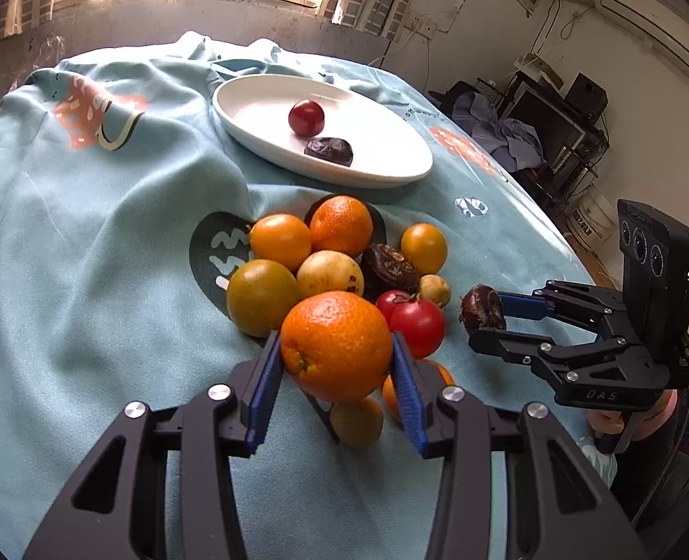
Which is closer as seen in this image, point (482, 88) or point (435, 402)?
point (435, 402)

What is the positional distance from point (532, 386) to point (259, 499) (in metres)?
0.21

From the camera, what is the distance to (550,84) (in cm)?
92.2

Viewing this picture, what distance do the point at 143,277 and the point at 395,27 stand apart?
1152mm

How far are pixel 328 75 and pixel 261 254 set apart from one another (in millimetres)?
419

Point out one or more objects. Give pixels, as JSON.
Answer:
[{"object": "air conditioner", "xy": [654, 23]}]

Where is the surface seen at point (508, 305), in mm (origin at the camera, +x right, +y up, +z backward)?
(121, -20, -192)

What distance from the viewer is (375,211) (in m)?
0.22

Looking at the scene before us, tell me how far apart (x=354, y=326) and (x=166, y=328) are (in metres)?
0.10

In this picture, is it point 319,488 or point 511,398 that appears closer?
point 319,488

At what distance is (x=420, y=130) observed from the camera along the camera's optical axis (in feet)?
1.40

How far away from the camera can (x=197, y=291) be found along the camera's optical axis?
0.15 metres

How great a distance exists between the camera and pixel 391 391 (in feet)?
0.47

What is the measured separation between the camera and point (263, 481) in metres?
0.11

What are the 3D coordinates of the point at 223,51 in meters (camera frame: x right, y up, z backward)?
(-0.231, 0.434, -0.396)

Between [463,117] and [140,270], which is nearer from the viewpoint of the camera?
[140,270]

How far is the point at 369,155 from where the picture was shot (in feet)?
1.01

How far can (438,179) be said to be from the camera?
0.33 metres
